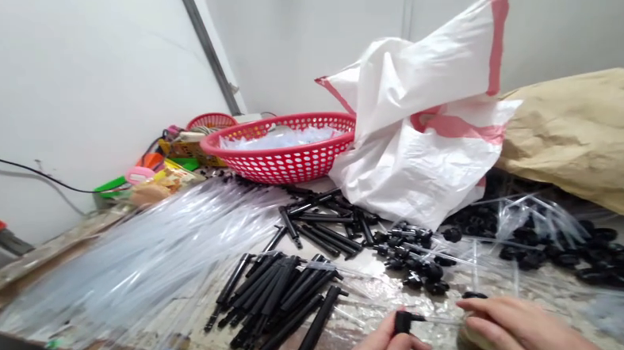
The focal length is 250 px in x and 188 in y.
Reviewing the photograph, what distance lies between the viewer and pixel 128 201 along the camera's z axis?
596mm

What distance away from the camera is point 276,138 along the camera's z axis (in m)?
0.759

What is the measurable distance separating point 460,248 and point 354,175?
27.2 centimetres

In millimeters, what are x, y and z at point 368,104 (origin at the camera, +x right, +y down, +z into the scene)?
(118, -188, 542)

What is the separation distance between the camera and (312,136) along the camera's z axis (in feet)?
2.472

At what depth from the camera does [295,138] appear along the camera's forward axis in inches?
29.95

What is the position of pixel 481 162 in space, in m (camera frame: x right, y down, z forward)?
(0.301, -0.028, 0.440)

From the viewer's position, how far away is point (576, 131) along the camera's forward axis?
442 millimetres

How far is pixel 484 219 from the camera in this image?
1.428 ft

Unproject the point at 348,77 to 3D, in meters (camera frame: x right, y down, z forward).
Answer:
(0.081, -0.277, 0.586)

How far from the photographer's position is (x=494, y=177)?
55.7 cm

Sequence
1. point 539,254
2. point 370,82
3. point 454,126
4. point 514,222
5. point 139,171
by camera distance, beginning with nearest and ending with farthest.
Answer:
point 539,254, point 514,222, point 454,126, point 370,82, point 139,171

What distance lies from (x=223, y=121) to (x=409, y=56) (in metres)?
0.717

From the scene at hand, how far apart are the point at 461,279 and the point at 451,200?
172 mm

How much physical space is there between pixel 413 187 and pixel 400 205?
0.049 meters

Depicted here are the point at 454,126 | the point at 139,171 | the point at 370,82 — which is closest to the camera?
the point at 454,126

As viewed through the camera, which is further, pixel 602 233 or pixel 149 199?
pixel 149 199

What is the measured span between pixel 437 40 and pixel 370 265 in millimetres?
521

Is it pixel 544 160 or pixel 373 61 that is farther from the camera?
pixel 373 61

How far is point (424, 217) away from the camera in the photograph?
42.3 centimetres

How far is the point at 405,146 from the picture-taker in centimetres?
46.7

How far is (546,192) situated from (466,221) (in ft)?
0.584

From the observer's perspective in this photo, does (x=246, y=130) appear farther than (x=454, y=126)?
Yes
